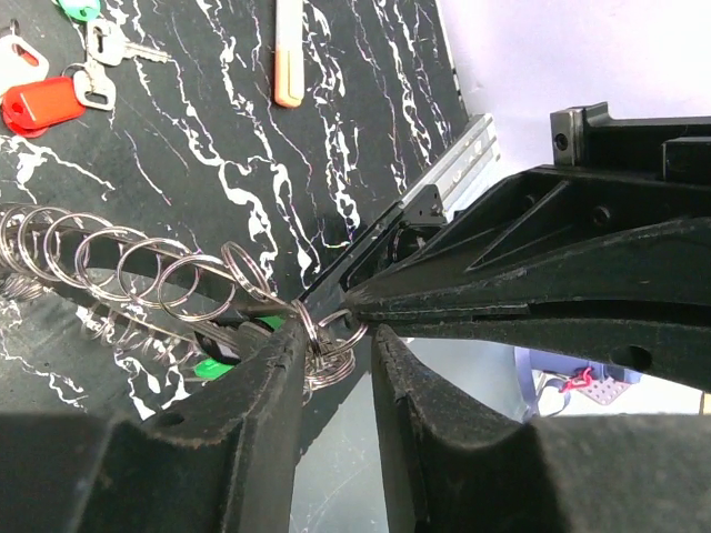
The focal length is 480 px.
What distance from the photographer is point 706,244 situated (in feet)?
0.346

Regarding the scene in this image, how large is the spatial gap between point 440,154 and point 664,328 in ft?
1.693

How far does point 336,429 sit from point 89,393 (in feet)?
0.818

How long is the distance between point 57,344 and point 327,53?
1.067 ft

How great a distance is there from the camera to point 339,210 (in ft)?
1.513

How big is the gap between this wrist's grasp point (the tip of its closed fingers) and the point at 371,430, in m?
0.407

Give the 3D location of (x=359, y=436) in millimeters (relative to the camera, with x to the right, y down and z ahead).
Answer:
(4, 180, 507)

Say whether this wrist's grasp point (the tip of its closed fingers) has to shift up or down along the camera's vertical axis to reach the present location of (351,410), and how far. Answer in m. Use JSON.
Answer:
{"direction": "down", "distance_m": 0.128}

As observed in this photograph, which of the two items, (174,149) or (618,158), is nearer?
(618,158)

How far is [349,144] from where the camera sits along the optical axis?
46.8 centimetres

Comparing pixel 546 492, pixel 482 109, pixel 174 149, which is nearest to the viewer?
pixel 546 492

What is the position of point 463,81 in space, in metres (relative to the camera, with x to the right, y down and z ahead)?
(0.151, -0.258, 0.674)

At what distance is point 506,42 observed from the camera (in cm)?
61.6

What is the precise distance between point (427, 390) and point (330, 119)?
392 mm

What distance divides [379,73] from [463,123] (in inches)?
7.74

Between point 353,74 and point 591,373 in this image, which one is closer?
point 353,74

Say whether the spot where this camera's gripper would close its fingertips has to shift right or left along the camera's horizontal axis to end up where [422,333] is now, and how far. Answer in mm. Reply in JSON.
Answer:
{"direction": "right", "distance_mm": 27}

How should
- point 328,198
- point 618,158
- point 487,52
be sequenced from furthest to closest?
point 487,52 → point 328,198 → point 618,158

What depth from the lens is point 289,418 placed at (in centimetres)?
10.9

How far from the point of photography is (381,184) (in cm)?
51.4

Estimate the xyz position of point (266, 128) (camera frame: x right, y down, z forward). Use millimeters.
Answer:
(-72, -111, 386)

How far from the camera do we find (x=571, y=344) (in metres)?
0.132

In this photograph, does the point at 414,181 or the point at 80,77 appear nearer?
the point at 80,77

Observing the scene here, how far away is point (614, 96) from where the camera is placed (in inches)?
23.11

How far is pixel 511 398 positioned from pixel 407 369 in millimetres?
829

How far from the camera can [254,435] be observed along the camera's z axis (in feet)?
0.222

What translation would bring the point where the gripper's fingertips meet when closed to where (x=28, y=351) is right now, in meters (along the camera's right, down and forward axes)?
(-0.176, 0.028, 0.111)
